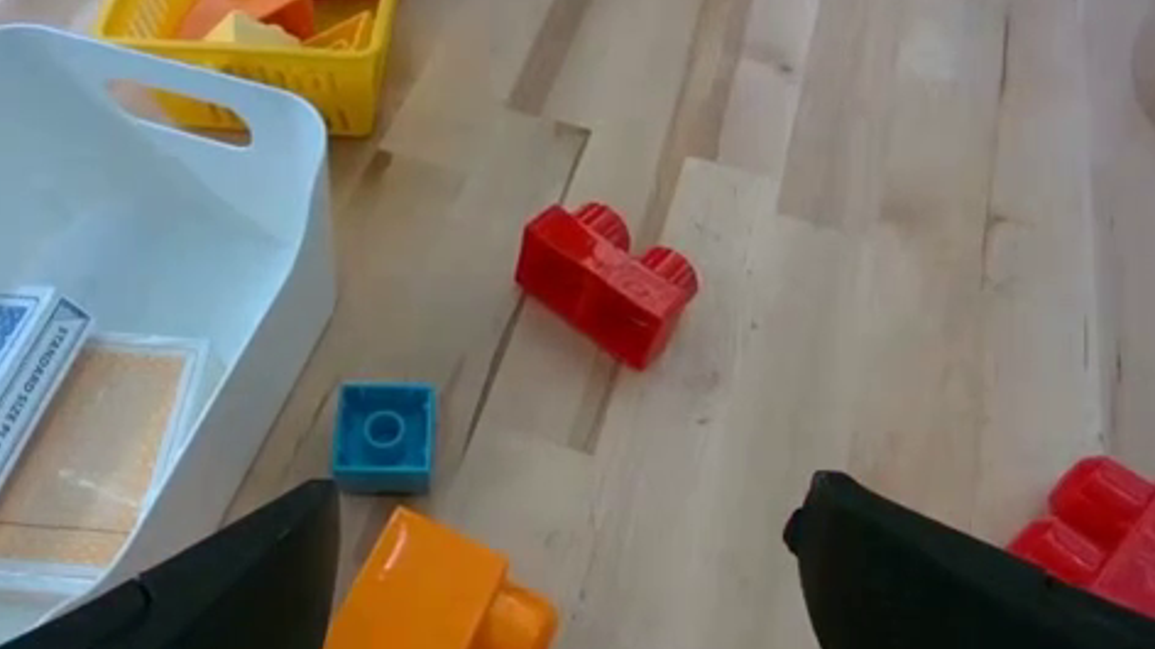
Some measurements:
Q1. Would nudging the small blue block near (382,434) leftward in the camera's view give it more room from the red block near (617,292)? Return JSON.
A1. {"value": "yes"}

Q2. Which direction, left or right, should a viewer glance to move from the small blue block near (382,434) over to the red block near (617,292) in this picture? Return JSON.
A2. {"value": "right"}

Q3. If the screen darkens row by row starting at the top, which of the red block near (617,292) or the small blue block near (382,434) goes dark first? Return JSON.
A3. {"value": "the red block"}

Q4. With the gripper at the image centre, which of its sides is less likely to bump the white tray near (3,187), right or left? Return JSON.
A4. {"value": "right"}

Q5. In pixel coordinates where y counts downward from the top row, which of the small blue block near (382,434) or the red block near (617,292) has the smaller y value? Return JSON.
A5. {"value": "the red block"}

